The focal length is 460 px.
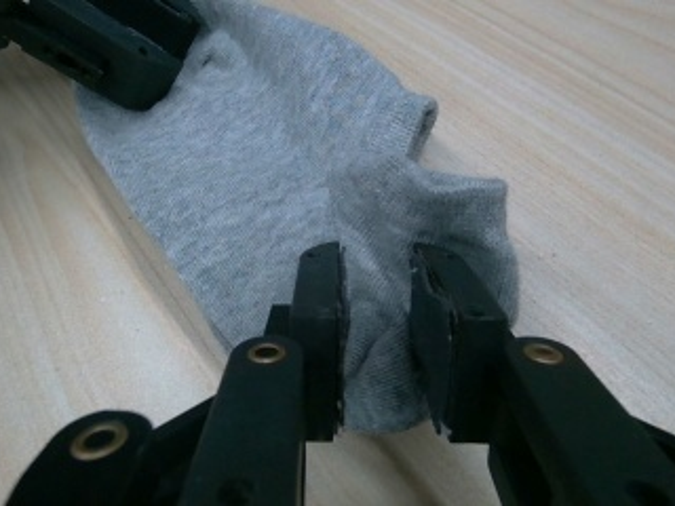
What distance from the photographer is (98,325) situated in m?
0.126

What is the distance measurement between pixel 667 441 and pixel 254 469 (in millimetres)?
55

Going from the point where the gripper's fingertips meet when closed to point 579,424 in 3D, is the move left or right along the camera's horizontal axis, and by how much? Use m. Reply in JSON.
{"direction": "right", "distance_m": 0.020}

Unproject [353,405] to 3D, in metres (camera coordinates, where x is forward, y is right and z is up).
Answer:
(0.089, 0.003, -0.030)

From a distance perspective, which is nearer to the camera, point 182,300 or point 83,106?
point 182,300

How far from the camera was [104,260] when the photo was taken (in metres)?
0.135

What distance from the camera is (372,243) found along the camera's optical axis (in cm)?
10.2

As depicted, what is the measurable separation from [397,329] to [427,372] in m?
0.013

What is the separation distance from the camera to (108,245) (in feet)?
0.450

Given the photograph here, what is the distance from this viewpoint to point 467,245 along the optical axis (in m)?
0.094

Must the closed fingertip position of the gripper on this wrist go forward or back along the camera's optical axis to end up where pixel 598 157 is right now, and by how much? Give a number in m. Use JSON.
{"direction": "forward", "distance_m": 0.021}

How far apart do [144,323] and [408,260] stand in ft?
0.245

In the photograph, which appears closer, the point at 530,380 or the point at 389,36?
the point at 530,380

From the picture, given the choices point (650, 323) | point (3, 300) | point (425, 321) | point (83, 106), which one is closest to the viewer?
point (425, 321)

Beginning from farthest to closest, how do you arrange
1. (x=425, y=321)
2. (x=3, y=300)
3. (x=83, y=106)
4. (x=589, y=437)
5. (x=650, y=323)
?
(x=83, y=106), (x=3, y=300), (x=650, y=323), (x=425, y=321), (x=589, y=437)

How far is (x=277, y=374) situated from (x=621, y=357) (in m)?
0.088

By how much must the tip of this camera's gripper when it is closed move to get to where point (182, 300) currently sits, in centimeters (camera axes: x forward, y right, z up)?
(1.1, -5.0, -0.6)

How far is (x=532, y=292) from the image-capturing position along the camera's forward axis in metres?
0.117

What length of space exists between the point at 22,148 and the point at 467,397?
6.63 inches

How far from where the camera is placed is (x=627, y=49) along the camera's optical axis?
5.97 inches

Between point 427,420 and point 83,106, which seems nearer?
point 427,420

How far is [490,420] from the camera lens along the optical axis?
0.235 feet

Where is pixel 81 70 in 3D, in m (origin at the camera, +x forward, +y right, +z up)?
(0.144, -0.081, 0.058)

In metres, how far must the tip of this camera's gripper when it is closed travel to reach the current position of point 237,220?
0.038

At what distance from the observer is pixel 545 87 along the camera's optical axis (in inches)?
5.82

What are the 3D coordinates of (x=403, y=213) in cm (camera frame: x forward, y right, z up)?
(9.6, 1.4, 0.8)

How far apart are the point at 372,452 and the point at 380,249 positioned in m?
0.045
